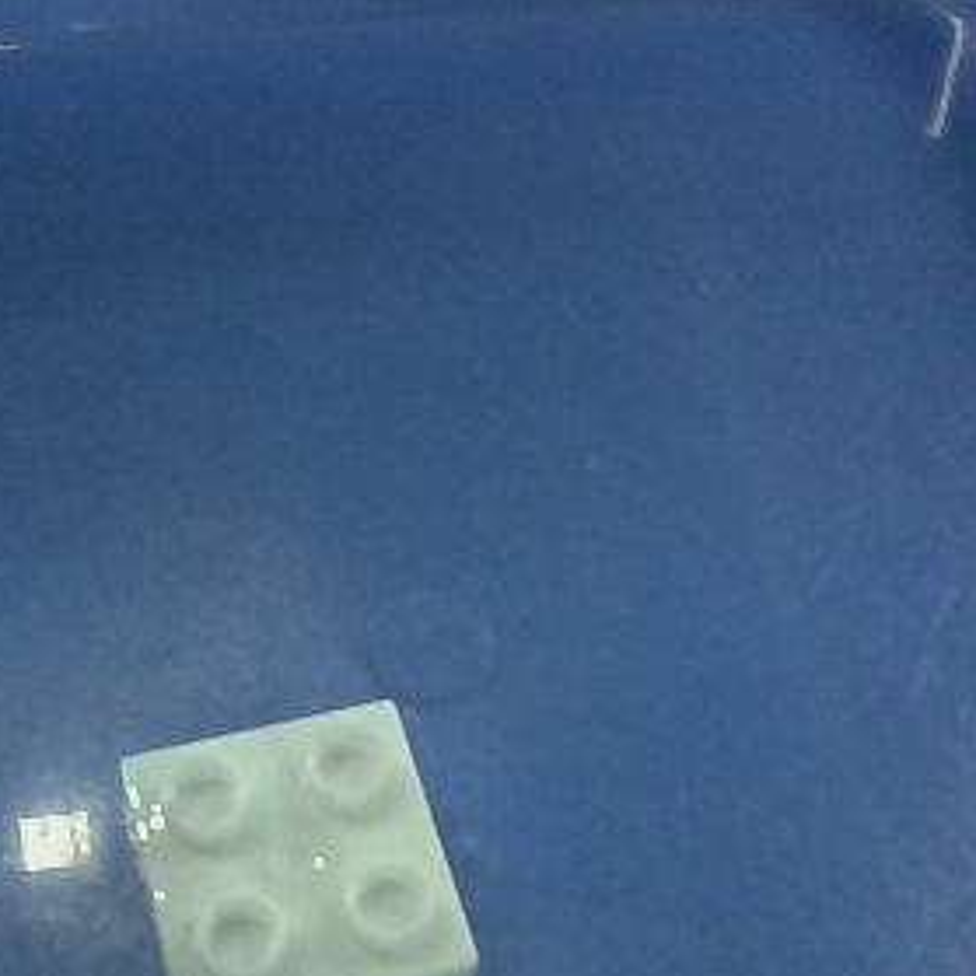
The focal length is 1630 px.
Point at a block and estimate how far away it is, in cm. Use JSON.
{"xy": [313, 928], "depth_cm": 17.1}
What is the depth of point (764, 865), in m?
0.20
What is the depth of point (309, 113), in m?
0.25
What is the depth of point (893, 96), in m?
0.26
